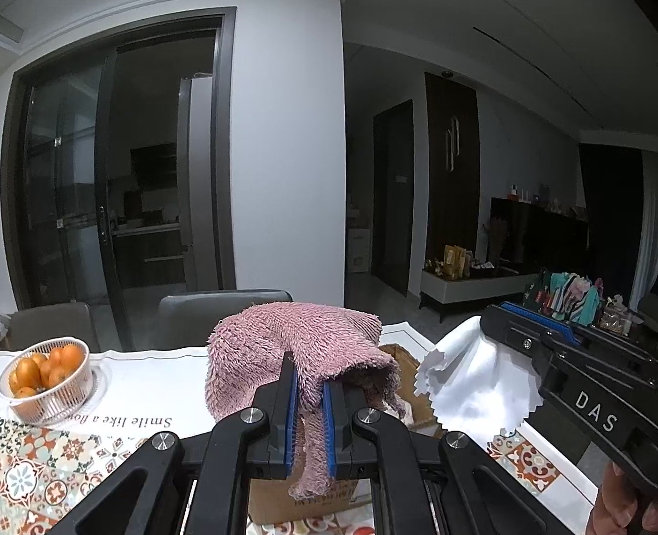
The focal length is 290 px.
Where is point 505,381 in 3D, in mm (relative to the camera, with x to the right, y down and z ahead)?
(103, 63, 133)

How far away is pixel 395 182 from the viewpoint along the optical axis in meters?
3.06

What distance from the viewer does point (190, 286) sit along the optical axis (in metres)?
1.59

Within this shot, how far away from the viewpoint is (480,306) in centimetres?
252.8

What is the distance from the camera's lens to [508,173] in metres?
2.63

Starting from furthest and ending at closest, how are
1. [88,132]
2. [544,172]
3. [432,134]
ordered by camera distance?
[544,172]
[432,134]
[88,132]

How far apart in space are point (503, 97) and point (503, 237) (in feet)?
5.47

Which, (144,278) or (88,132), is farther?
(144,278)

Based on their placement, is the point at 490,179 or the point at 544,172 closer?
the point at 490,179

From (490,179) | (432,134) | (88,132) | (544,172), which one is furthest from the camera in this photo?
(544,172)

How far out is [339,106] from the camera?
1.33m

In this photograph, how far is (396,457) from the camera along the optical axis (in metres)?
0.06

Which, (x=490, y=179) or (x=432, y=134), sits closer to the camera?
(x=432, y=134)

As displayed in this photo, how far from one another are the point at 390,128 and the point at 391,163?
0.42m

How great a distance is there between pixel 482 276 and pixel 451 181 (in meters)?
0.91

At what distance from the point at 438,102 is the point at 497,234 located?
137.9 cm

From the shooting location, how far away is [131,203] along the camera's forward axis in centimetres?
293.6

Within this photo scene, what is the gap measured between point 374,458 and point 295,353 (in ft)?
0.19

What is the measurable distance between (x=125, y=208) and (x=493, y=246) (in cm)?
423.6

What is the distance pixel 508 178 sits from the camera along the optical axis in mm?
2646

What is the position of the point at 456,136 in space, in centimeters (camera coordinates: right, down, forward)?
(119.5, -121.9, 228.7)

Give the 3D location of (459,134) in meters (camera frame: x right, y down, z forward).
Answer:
(1.268, -1.288, 2.357)

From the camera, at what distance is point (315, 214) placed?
1447 mm
